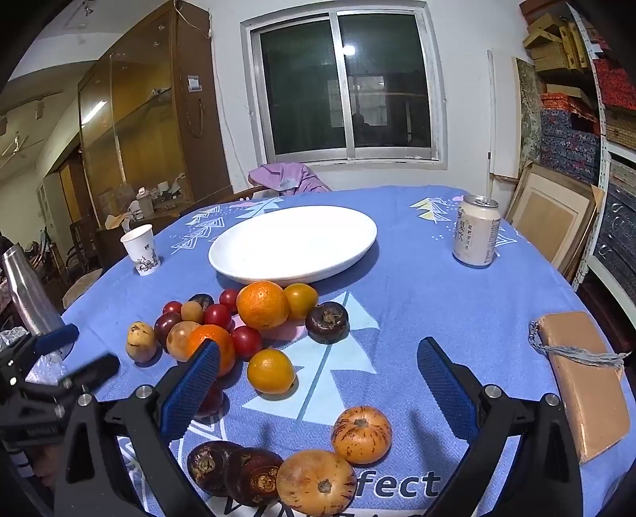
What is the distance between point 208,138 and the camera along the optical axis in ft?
4.008

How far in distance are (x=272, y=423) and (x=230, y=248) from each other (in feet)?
0.996

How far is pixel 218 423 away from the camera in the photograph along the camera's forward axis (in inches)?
6.14

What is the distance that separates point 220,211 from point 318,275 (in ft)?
1.688

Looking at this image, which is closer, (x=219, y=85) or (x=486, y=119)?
(x=486, y=119)

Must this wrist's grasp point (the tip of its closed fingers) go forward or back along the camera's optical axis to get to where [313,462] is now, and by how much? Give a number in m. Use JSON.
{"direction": "back", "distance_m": 0.027}

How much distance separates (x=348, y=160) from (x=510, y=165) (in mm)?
1056

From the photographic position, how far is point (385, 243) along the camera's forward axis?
385 millimetres

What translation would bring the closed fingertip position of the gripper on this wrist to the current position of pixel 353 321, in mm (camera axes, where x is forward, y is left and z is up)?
(116, -34, -15)

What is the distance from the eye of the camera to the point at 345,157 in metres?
1.451

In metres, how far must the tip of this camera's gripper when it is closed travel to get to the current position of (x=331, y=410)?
0.077

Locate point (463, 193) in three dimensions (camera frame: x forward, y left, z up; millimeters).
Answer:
(543, -381, 204)

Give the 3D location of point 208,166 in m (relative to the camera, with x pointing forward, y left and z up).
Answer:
(1.274, 0.674, 0.636)

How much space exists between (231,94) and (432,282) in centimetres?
162.7

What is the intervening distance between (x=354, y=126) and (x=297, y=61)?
61.3 cm

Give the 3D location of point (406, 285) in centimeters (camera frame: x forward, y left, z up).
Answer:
(28.5, -10.6, -1.7)

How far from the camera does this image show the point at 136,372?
7.78 inches

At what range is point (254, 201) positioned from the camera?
2.249ft

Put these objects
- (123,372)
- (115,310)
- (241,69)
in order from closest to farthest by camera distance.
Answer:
1. (123,372)
2. (115,310)
3. (241,69)

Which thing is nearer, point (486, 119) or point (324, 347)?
point (324, 347)

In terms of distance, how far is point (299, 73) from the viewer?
1.197 m

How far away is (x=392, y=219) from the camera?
466mm

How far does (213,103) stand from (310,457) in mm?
1726

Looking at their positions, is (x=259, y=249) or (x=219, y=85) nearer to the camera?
(x=259, y=249)

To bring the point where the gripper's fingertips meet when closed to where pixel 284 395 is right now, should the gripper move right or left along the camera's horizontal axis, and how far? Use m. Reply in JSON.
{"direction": "left", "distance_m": 0.029}

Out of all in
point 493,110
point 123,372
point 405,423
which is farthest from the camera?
point 493,110

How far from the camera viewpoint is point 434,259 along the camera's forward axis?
32.9 cm
